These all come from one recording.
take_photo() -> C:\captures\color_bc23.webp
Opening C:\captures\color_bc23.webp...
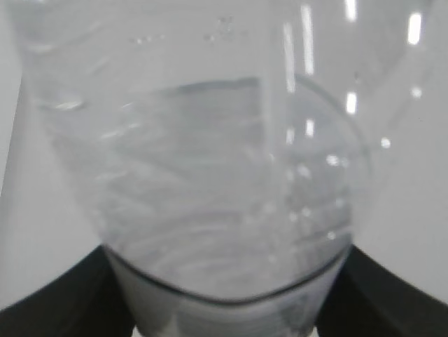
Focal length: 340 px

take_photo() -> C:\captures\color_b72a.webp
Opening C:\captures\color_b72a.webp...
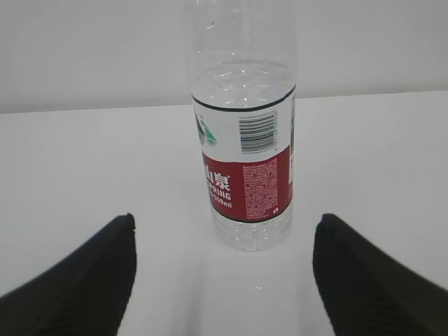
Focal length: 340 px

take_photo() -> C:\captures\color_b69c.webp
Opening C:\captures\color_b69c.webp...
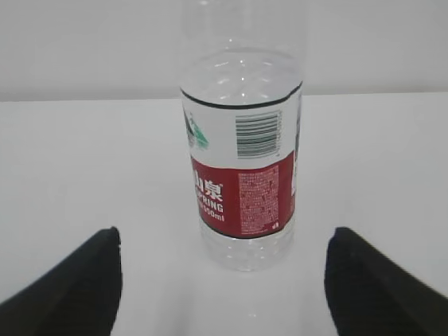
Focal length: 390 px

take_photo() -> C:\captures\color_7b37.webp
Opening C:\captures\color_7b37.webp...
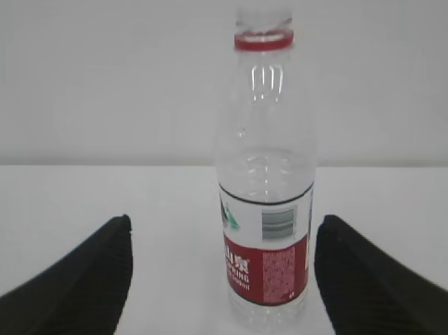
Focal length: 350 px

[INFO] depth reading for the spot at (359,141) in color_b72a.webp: 36 centimeters
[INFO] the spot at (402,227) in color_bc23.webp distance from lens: 30 centimeters
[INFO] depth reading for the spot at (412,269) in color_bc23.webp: 29 centimeters
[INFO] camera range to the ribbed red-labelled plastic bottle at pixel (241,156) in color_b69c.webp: 20 centimeters
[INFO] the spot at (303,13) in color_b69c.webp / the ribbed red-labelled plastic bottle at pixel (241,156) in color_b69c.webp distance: 26 centimeters
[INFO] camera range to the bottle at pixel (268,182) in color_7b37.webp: 21 centimeters
